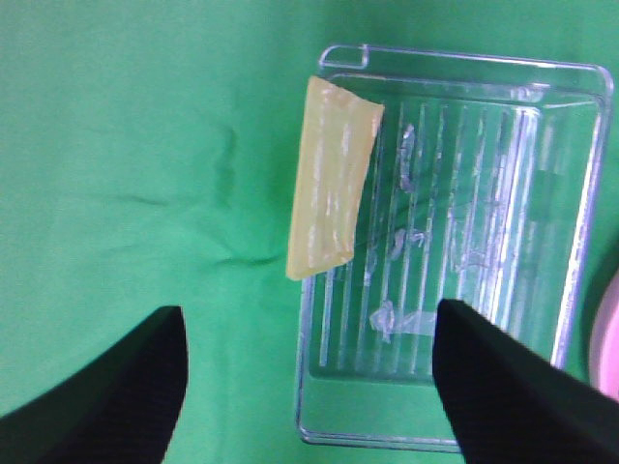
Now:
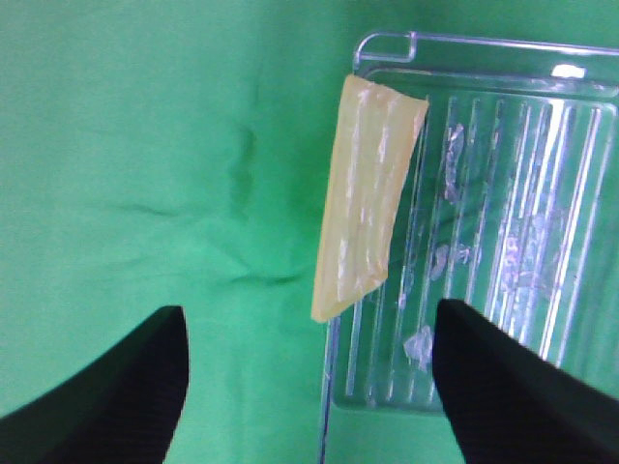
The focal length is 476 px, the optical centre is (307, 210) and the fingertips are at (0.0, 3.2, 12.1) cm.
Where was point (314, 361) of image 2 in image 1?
[290, 335]
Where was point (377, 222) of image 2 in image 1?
[343, 207]
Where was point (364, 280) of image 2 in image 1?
[332, 256]
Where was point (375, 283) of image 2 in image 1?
[342, 260]
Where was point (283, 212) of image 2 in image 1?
[262, 201]
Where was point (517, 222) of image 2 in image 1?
[463, 209]
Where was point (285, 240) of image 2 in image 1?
[264, 226]
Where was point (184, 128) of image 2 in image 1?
[174, 127]
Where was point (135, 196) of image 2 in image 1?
[130, 188]
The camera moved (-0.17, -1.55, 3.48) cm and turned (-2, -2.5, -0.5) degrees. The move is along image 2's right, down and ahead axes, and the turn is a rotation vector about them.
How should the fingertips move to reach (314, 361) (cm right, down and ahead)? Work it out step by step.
Same point in image 1: (290, 335)
Lens distortion: small
Without the rotation = (290, 335) rotated by (2, 2.5, 0.5) degrees = (310, 317)
Parallax in y = 317 - 361 = -44 px
Pixels from centre = 317 - 210 = 107 px
Depth = (focal length * move down - pixels from centre * move ahead) / parallax = (476 * (-1.55) - 107 * 3.48) / (-44) = (-737.8 - 372.36) / (-44) = -1110.16 / (-44) = 25.2 cm
Right of the camera = (x - centre x) * depth / focal length = (314 - 307) * 25.2 / 476 = 0.4 cm
Down from the camera = (y - centre y) * depth / focal length = (361 - 210) * 25.2 / 476 = 8.0 cm
Offset = (right, down, depth) - fingertips = (0.4, 8.0, 25.2) - (0.0, 3.2, 12.1) = (0.4, 4.8, 13.1) cm
Between the fingers? no
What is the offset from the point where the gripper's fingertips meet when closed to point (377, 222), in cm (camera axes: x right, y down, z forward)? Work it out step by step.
Same point in image 1: (343, 207)
Lens distortion: small
Without the rotation = (343, 207) rotated by (2, 2.5, 0.5) degrees = (364, 191)
Parallax in y = 191 - 222 = -31 px
Pixels from centre = 191 - 210 = -19 px
Depth = (focal length * move down - pixels from centre * move ahead) / parallax = (476 * (-1.55) - (-19) * 3.48) / (-31) = (-737.8 - (-66.12)) / (-31) = -671.68 / (-31) = 21.7 cm
Right of the camera = (x - centre x) * depth / focal length = (377 - 307) * 21.7 / 476 = 3.2 cm
Down from the camera = (y - centre y) * depth / focal length = (222 - 210) * 21.7 / 476 = 0.5 cm
Offset = (right, down, depth) - fingertips = (3.2, 0.5, 21.7) - (0.0, 3.2, 12.1) = (3.2, -2.7, 9.6) cm
Between the fingers? no
